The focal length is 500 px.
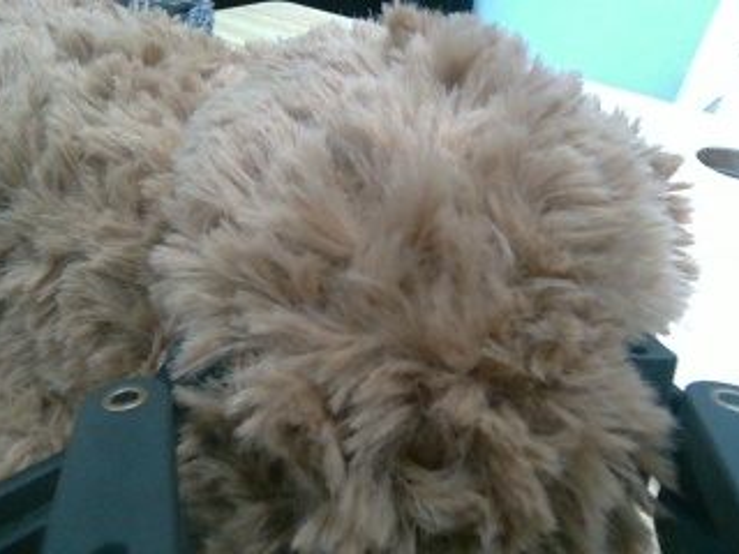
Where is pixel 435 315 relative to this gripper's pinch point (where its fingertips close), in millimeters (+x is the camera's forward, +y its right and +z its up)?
(-45, 4, 4)

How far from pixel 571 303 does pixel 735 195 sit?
0.993 ft

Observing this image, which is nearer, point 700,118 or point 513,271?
point 513,271

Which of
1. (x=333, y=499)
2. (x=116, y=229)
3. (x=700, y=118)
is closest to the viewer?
(x=333, y=499)

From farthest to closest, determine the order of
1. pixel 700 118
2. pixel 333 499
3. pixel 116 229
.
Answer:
pixel 700 118 > pixel 116 229 > pixel 333 499

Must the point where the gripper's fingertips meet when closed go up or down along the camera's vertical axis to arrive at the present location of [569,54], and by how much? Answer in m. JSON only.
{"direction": "up", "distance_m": 0.711}

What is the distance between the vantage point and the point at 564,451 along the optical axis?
0.066 meters

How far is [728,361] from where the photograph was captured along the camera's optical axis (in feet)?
0.641

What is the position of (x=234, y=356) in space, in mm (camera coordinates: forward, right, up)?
(70, -19, -11)

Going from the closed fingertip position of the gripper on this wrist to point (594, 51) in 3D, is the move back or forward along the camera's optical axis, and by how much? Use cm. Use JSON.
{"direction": "forward", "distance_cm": 145.2}

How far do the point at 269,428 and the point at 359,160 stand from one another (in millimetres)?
39

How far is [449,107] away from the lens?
3.00 inches

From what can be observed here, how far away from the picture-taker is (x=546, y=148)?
7.5 cm

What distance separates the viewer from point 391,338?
67mm

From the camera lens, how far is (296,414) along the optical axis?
0.066 meters

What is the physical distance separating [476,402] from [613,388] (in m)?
0.020

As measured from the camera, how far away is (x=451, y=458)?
0.066 m

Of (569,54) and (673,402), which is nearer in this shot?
(673,402)

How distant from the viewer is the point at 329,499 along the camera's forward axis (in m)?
0.065

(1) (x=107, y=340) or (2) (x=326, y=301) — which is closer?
(2) (x=326, y=301)

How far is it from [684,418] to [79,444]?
83 mm

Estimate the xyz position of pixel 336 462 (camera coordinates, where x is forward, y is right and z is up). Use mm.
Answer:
(65, -4, -24)

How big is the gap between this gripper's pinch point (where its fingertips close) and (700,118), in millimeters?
401

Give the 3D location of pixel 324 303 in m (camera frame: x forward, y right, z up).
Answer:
(0.069, -0.006, -0.004)

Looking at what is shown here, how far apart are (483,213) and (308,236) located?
0.025 m

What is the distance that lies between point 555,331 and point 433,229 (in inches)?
0.84

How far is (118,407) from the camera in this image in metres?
0.070
